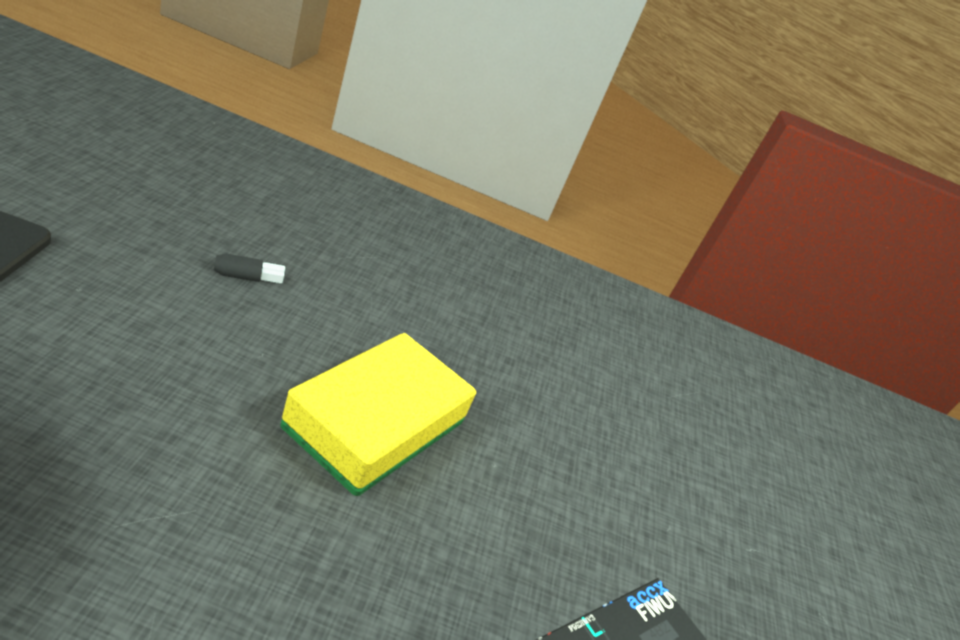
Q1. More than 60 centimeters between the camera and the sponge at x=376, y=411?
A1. no

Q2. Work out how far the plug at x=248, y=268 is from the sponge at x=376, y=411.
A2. Straight line: 16.2 centimeters.

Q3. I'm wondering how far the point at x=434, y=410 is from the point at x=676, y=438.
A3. Around 20.2 centimeters.

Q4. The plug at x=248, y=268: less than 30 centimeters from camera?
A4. no

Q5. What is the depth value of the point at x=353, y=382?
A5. Maybe 42.9 centimeters.

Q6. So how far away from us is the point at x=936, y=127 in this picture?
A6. Maybe 302.7 centimeters.

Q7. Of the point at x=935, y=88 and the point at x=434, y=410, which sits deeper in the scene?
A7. It would be the point at x=935, y=88.

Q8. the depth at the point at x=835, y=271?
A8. 128.5 centimeters.

